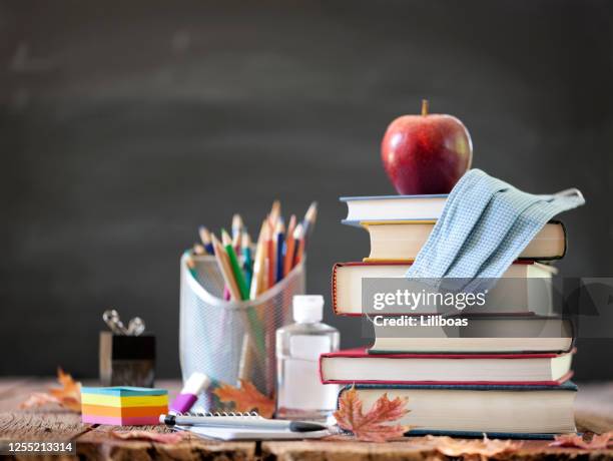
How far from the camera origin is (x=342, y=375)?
0.88 metres

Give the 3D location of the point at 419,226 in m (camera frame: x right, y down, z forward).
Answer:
(0.12, 0.00, 0.90)

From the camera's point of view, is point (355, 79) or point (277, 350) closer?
point (277, 350)

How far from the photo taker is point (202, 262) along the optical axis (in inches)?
47.9

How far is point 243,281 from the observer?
1.13 meters

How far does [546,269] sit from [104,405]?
0.54 m

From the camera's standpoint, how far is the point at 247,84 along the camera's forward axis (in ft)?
5.46

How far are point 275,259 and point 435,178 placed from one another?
268mm

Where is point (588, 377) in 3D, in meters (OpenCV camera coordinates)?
(0.55, 0.29, 1.62)

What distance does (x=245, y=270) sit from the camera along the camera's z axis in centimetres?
116

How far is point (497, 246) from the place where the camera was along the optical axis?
0.85m

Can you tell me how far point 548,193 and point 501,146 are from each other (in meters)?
0.13

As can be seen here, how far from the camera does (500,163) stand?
5.28 feet

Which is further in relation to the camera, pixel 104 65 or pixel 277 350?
pixel 104 65

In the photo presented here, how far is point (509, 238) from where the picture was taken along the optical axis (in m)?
0.86

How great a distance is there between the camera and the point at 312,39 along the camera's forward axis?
1.66m

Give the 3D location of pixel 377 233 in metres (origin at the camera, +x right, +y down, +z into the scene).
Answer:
(0.08, 0.00, 0.91)

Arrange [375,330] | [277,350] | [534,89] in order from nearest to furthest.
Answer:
[375,330] < [277,350] < [534,89]

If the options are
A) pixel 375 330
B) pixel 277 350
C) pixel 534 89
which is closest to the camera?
pixel 375 330

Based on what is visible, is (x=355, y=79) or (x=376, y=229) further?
(x=355, y=79)

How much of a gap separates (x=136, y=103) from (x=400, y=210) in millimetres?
906

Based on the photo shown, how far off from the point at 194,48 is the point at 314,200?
393 millimetres

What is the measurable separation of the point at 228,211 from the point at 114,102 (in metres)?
0.32
